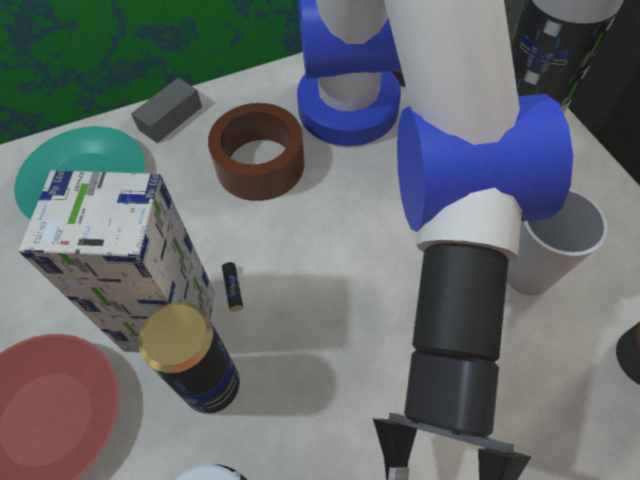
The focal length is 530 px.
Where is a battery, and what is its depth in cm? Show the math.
Position in the image: (232, 287)
Edges: (227, 262), (236, 311)
Size in pixels = sqrt((236 - 227)**2 + (311 - 262)**2) = 50 px
Real size ~ 5.2 cm
Depth = focal length * real size / size in pixels = 530 * 5.2 / 50 = 55.1 cm
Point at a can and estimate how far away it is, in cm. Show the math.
Position in the image: (190, 356)
Edges: (166, 382), (216, 333)
Size in pixels = sqrt((216 - 166)**2 + (382 - 333)**2) = 70 px
Real size ~ 5.1 cm
Depth = focal length * real size / size in pixels = 530 * 5.1 / 70 = 38.6 cm
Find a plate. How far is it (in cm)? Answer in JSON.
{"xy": [54, 407], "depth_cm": 47.9}
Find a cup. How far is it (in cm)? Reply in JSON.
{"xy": [558, 233], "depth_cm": 50.8}
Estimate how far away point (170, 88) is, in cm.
64.8
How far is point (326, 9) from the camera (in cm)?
48.7
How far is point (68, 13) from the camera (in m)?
0.77
